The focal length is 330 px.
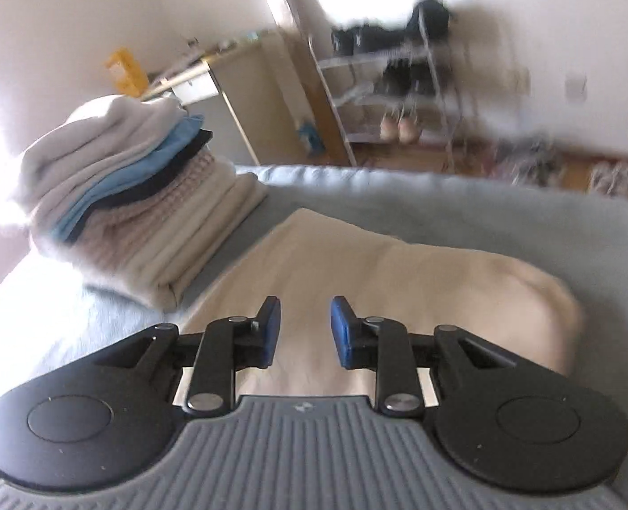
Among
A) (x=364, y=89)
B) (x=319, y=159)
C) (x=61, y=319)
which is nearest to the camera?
(x=61, y=319)

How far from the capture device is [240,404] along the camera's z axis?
60mm

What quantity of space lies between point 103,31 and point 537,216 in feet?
6.923

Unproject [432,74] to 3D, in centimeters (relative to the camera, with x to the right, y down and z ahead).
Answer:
(35.3, -52.1, 83.0)

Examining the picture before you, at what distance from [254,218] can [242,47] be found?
1064 mm

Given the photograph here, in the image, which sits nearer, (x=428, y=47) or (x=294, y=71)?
(x=428, y=47)

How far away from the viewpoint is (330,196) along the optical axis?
36.1 centimetres

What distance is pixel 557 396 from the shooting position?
0.172 feet

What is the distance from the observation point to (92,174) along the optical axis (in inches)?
9.01

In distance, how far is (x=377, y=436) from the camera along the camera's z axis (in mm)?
52

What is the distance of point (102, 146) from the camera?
9.32 inches

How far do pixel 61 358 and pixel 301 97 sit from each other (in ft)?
4.292

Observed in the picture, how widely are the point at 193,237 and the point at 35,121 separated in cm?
167.6

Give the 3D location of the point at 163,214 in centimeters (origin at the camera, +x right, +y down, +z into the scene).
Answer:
(-14.7, -3.8, 30.2)

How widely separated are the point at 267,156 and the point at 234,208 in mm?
1057

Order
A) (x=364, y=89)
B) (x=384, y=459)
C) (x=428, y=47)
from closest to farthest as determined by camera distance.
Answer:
(x=384, y=459)
(x=428, y=47)
(x=364, y=89)

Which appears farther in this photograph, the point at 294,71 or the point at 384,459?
the point at 294,71

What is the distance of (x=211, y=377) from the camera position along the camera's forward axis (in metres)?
0.066

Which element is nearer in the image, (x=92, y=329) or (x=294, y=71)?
(x=92, y=329)

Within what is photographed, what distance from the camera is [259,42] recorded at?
1165 mm

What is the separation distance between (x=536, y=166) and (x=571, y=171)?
0.609 feet

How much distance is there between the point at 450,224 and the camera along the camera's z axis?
270mm

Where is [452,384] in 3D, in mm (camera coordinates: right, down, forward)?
(31, 30, 67)
